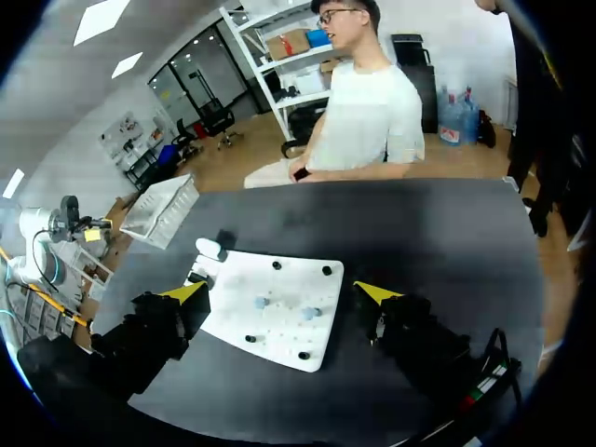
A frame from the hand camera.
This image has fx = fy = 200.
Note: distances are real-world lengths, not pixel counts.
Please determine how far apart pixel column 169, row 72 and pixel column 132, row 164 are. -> My estimate is 239.3 cm.
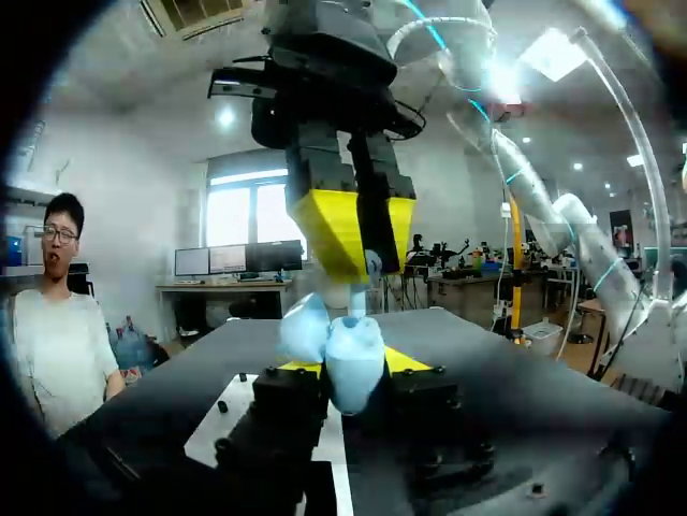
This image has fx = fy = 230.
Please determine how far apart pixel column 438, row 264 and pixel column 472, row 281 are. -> My estimate is 45.9 cm.
